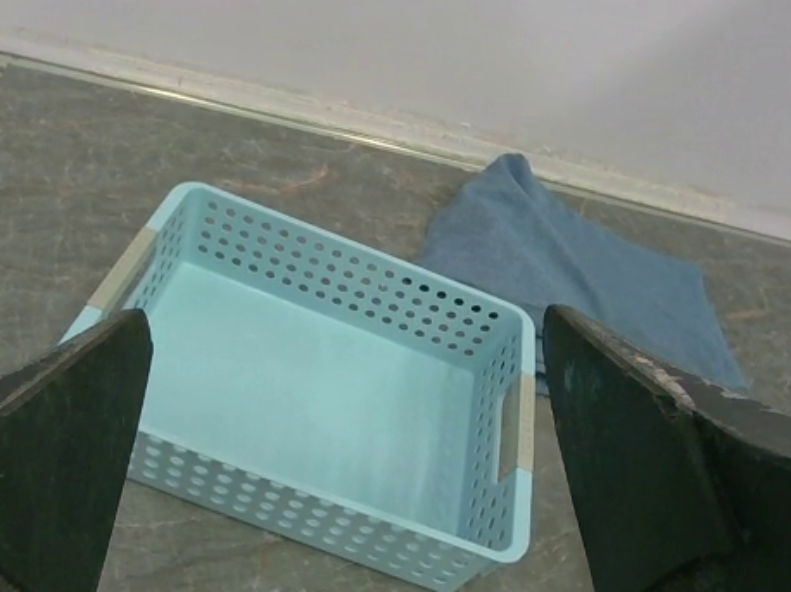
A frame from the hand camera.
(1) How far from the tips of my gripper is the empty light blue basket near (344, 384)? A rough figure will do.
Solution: It measures 39 centimeters.
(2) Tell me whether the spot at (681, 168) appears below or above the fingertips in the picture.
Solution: The spot at (681, 168) appears above the fingertips in the picture.
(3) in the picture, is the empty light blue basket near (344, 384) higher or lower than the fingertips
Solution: The empty light blue basket near (344, 384) is lower in the picture.
